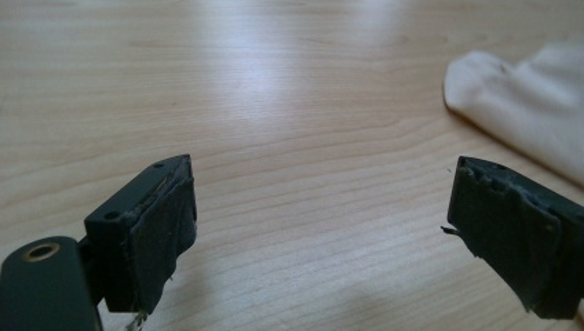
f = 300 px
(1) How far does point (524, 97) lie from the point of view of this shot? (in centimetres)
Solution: 22.3 centimetres
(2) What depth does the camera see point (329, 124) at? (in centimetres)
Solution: 16.8 centimetres
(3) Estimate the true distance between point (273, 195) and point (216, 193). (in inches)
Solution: 1.0 inches
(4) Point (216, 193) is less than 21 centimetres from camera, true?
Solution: yes
